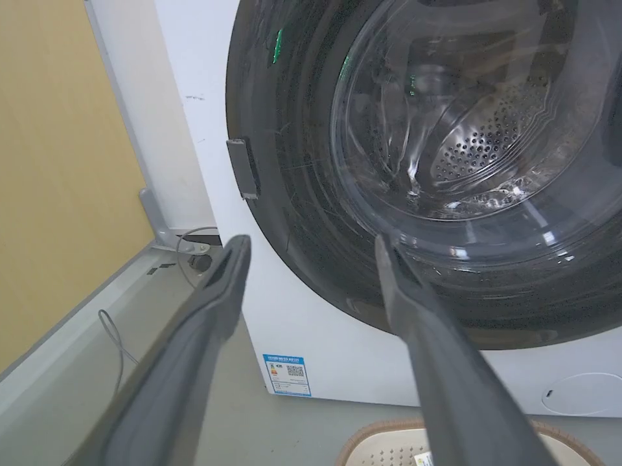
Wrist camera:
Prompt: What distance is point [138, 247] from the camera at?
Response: 97.3 cm

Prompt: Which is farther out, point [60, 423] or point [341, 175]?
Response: Point [60, 423]

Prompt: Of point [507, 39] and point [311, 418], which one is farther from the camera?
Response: Point [311, 418]

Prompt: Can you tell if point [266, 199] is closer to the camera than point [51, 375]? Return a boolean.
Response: True

